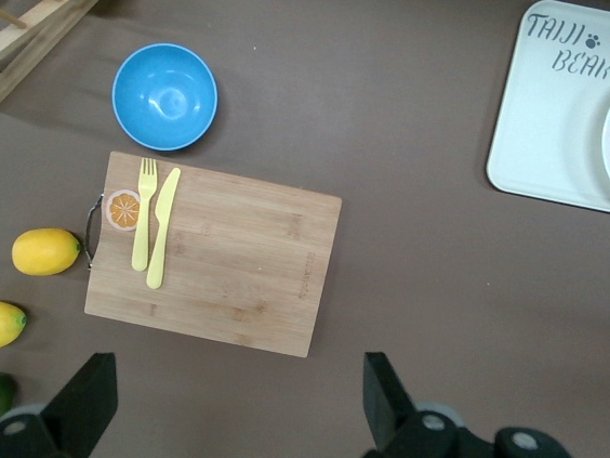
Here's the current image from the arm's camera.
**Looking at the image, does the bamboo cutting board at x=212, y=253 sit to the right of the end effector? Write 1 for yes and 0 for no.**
0

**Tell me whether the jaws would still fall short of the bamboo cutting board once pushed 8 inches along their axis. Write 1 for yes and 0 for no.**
1

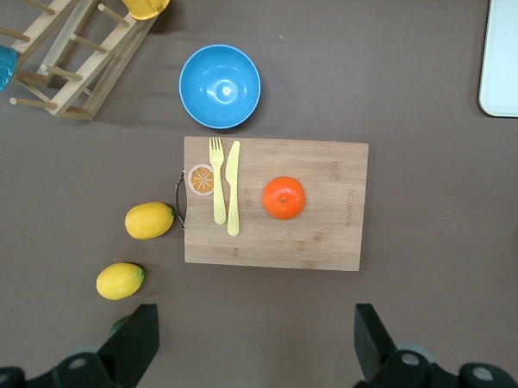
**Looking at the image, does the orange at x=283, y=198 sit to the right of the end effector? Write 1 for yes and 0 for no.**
1

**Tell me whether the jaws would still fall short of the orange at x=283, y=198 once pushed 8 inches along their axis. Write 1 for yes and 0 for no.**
1

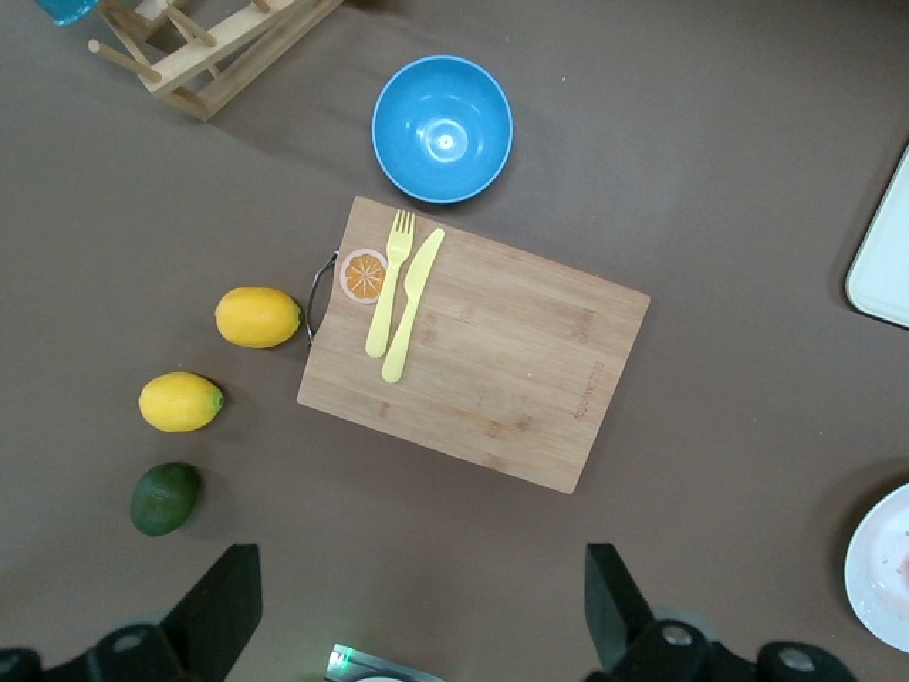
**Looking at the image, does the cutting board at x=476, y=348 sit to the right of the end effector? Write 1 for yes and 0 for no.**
1

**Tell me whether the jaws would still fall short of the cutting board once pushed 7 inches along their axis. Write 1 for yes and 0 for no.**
1

